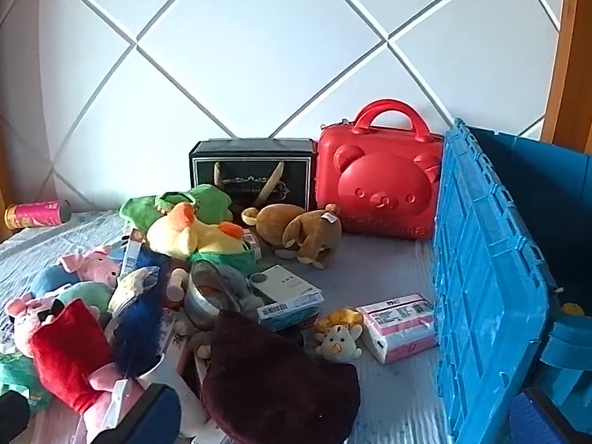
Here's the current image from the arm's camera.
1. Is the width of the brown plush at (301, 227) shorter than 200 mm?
yep
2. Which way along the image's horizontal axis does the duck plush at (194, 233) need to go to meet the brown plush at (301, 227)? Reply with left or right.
right
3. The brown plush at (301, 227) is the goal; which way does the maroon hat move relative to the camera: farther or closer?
farther
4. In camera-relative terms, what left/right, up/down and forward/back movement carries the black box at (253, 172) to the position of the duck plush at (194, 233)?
left: 29 mm, down: 159 mm, back: 258 mm
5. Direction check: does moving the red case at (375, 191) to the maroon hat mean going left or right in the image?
left
